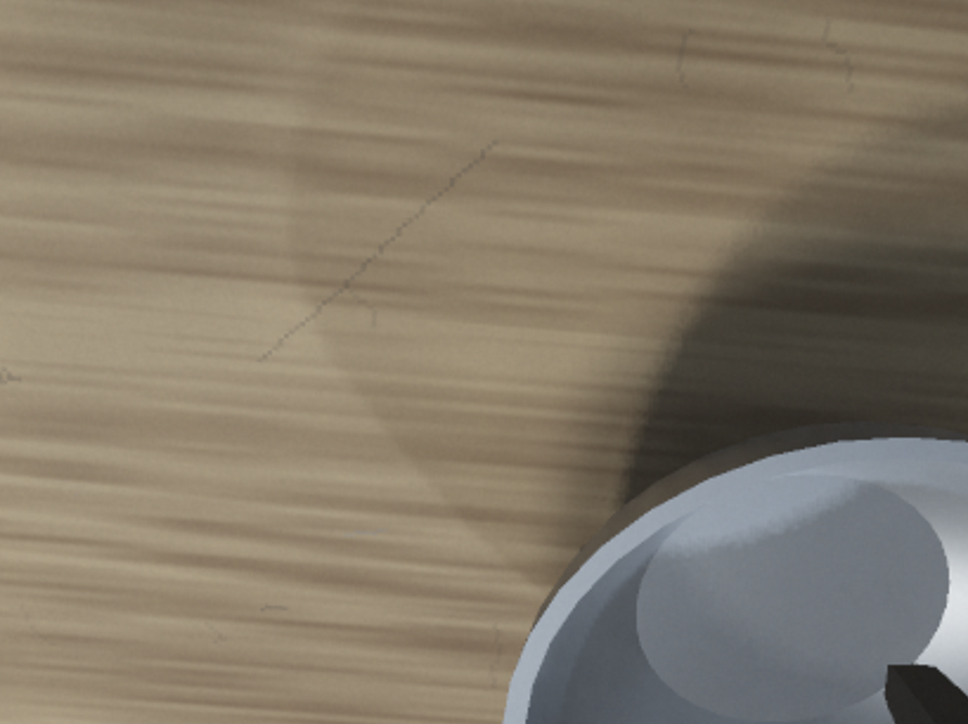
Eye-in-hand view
**Question:** For alignment with the bowl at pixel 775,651, what lateral step should the arm take?
[A] right 5.9 centimetres [B] left 5.9 centimetres
**Answer:** A

**Question:** Would you say the end effector should go up or down, in its camera view, to point directly at pixel 869,237?
[A] down [B] up
**Answer:** B

**Question:** If the gripper were to line up with pixel 869,237, would it shift left or right?
[A] left [B] right
**Answer:** B

**Question:** distance camera the bowl
[A] 9.5 centimetres [B] 20.9 centimetres
**Answer:** B

**Question:** By how much should the gripper move forward to bring its tips level with pixel 869,237?
[A] 9.9 centimetres [B] 6.5 centimetres
**Answer:** B

